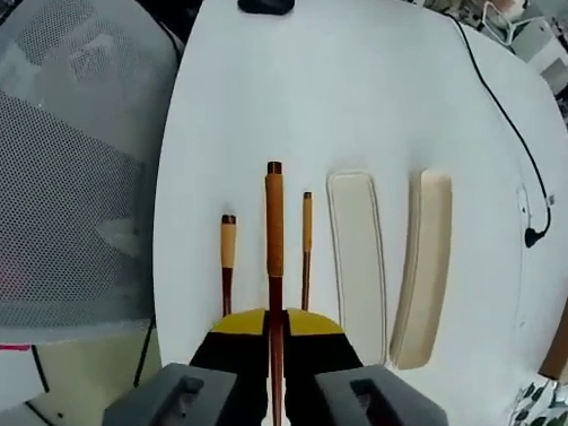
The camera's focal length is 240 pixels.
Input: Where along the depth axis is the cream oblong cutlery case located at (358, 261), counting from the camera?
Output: 24.9 centimetres.
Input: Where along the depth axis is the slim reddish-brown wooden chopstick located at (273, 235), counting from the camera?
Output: 12.6 centimetres.
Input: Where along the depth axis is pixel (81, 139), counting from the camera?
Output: 18.2 centimetres.
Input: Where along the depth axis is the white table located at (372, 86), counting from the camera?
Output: 28.4 centimetres.
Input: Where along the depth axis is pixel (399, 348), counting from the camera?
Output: 22.6 centimetres.
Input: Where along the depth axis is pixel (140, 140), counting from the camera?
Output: 27.0 centimetres.
